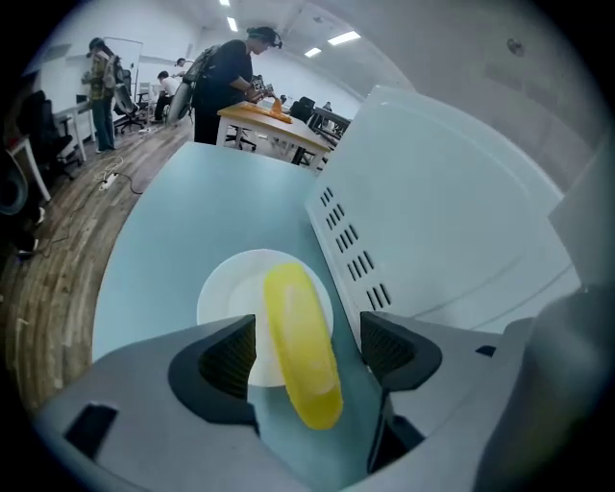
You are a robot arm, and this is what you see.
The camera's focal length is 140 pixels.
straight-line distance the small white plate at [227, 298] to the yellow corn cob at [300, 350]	9 cm
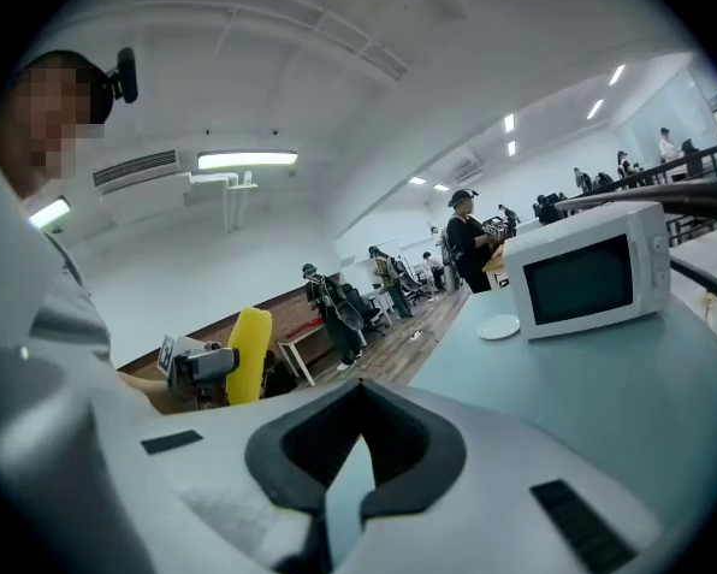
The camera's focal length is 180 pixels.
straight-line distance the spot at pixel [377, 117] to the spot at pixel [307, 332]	323 cm
